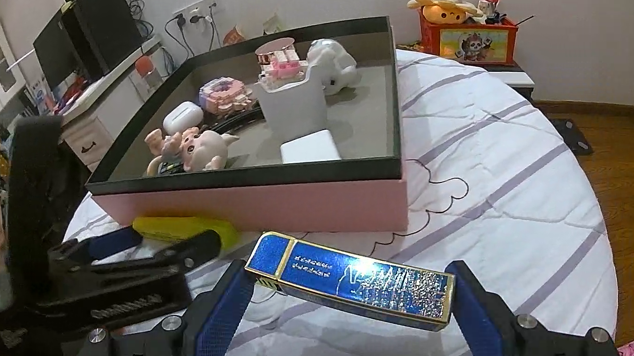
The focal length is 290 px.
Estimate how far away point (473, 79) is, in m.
0.26
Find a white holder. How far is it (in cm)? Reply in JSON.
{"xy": [294, 108], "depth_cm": 21.8}
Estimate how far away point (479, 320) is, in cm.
7.8
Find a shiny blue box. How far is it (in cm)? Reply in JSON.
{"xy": [335, 278], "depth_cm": 10.1}
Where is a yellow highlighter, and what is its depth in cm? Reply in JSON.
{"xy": [159, 228], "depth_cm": 18.8}
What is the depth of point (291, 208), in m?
0.17
